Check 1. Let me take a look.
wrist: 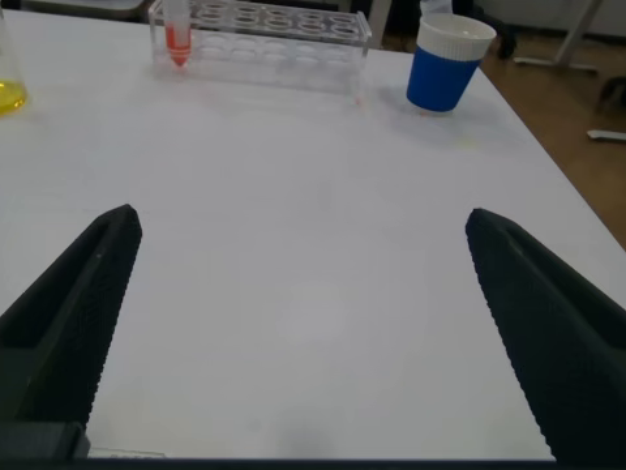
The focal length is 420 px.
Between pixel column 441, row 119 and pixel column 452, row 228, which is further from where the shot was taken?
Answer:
pixel column 441, row 119
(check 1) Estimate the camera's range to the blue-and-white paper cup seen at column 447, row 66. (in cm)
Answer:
45.6
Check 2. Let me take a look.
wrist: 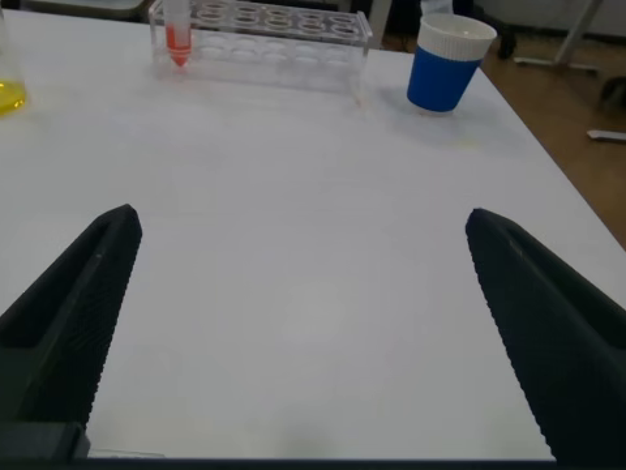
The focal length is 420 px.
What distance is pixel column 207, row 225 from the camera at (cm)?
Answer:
32.1
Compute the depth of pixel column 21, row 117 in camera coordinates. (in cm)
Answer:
38.6
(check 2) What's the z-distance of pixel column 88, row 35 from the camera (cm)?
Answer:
53.9
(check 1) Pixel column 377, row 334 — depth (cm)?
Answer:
27.5
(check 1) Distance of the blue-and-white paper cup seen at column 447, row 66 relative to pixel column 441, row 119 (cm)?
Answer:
6.3
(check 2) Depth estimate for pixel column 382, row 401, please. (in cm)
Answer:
24.3
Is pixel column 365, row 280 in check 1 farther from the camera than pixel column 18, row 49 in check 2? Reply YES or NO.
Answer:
NO
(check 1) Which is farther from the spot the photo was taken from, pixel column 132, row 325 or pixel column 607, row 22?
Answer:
pixel column 607, row 22
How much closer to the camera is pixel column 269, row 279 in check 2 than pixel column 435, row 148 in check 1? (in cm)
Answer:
16.0
